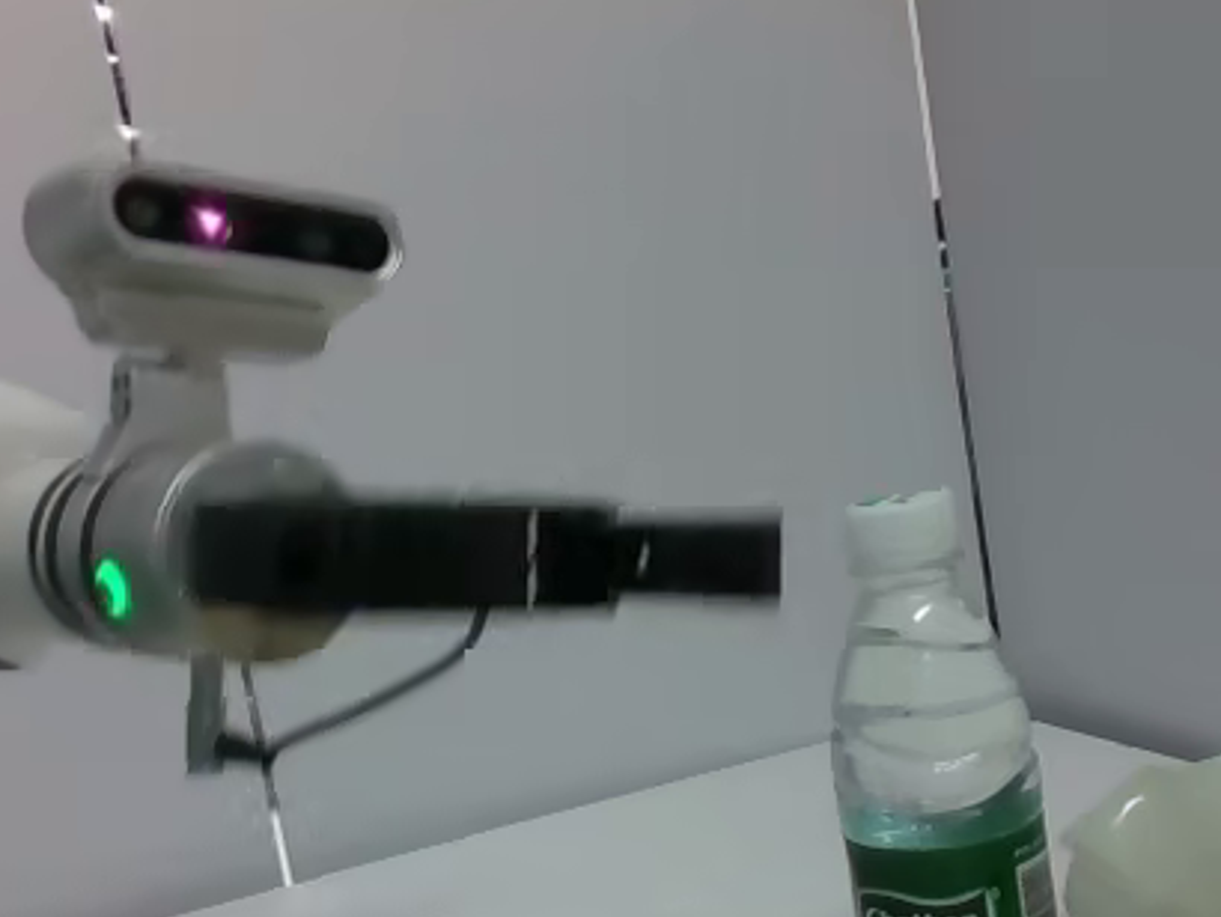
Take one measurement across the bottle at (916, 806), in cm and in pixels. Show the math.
Physical span ≈ 5.7 cm
Endpoints: (840, 817), (1038, 789)
Apparent span = √((1038 − 840)² + (817 − 789)²) = 200 px
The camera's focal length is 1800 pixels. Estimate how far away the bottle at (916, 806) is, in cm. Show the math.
Depth = focal length × physical span / apparent span = 1800 × 5.7 / 200 = 51.3 cm
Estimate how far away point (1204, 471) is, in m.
0.802
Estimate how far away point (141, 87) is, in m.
0.839
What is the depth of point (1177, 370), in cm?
80.6
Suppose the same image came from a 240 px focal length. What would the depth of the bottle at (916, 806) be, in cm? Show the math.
Depth = focal length × physical span / apparent span = 240 × 5.7 / 200 = 6.8 cm
